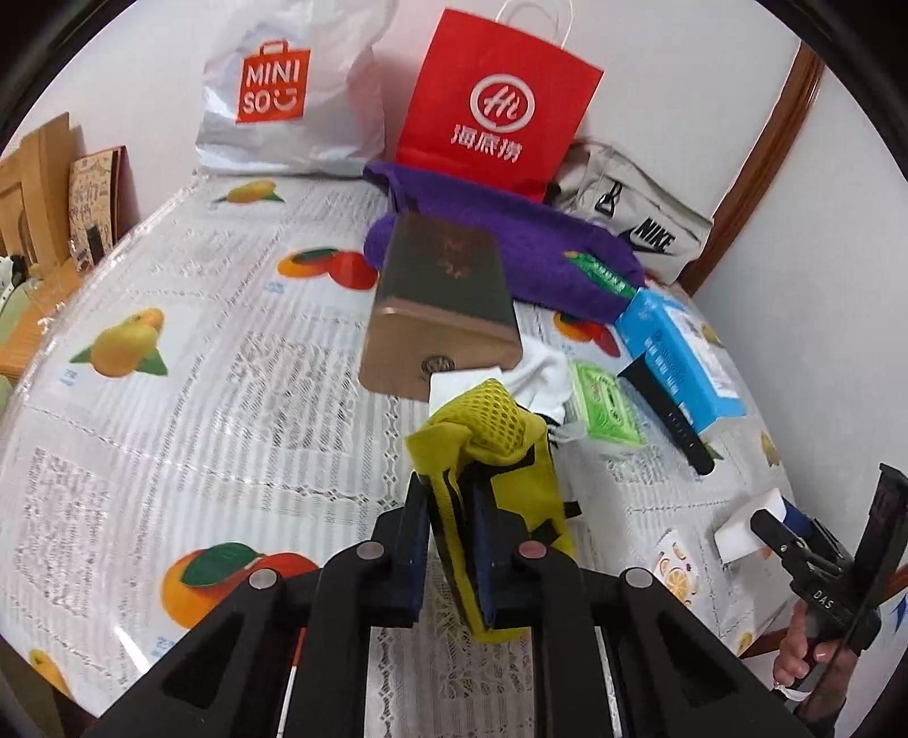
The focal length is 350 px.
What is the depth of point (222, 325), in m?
0.189
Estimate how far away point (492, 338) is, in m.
0.172
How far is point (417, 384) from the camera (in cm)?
19.5
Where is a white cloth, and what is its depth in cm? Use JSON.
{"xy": [539, 375], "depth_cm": 18.2}
